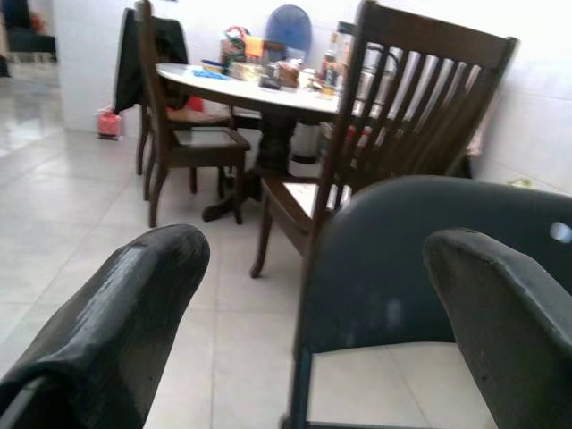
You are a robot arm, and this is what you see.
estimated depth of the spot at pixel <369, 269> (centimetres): 32
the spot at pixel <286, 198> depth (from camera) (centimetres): 104
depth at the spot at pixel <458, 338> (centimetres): 9
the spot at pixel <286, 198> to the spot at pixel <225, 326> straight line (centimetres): 43
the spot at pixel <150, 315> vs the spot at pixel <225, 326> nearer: spot at pixel <150, 315>
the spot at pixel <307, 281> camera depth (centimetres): 31
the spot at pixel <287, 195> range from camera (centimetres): 107
